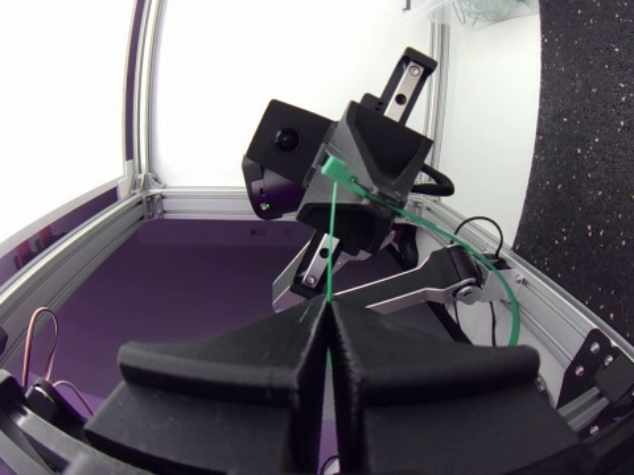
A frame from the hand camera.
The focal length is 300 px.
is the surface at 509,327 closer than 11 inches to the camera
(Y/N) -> N
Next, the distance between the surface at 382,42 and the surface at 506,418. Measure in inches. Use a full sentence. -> The surface at 382,42 and the surface at 506,418 are 31.5 inches apart.
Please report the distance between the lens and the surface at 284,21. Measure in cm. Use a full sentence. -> The surface at 284,21 sits 58.8 centimetres from the camera.
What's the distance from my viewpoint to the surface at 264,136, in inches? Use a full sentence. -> The estimated depth of the surface at 264,136 from the camera is 7.2 inches.
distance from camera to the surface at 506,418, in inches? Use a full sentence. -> The surface at 506,418 is at a depth of 1.2 inches.
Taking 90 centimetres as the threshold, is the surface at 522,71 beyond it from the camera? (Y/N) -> N
